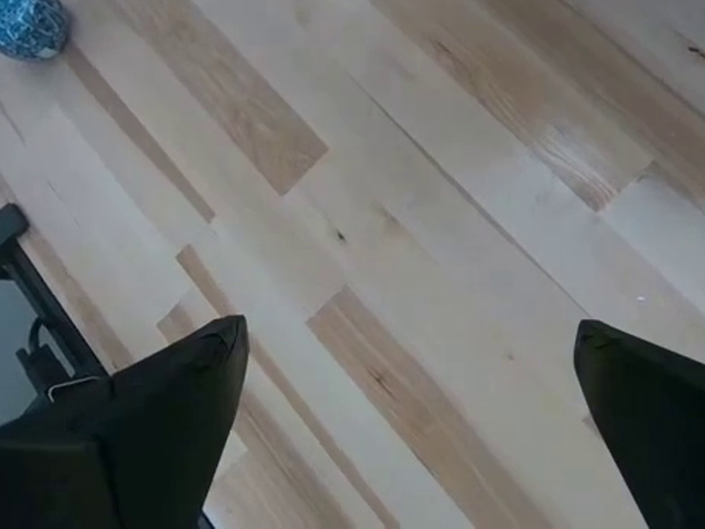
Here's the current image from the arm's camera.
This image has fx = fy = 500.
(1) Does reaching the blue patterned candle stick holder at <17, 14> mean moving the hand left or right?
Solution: left
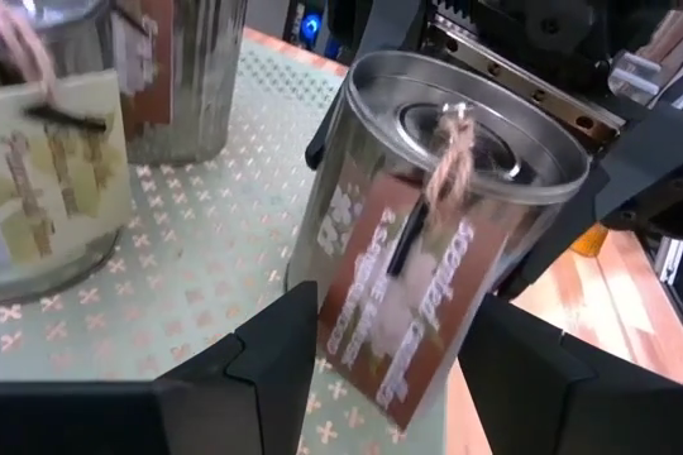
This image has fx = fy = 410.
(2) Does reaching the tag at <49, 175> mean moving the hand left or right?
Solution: left
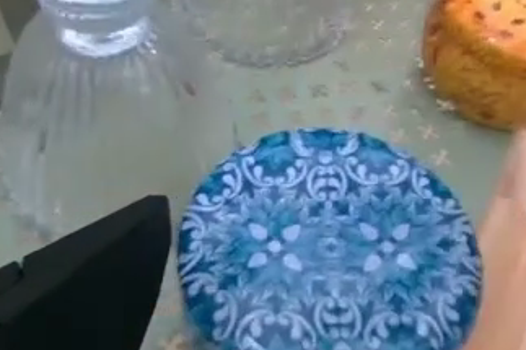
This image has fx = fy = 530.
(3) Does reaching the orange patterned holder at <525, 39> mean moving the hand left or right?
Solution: right
